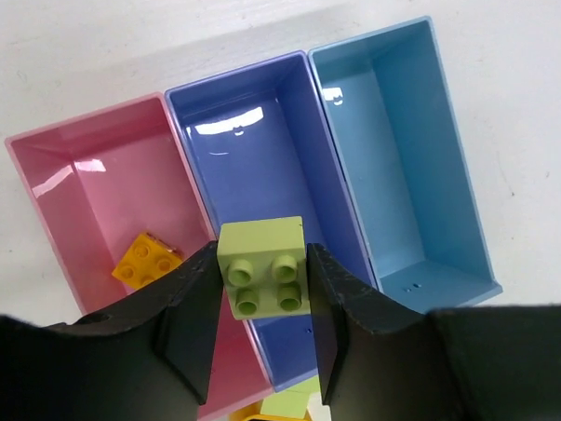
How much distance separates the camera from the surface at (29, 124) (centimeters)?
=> Roughly 22.7 centimeters from the viewpoint.
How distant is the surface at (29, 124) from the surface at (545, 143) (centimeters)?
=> Around 39.0 centimeters.
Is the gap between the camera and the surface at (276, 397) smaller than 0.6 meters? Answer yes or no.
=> yes
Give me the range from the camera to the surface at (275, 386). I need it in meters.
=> Approximately 0.194 meters.
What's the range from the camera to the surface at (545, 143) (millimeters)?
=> The camera is 305 millimeters from the surface at (545, 143).
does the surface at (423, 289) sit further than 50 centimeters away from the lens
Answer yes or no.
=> no
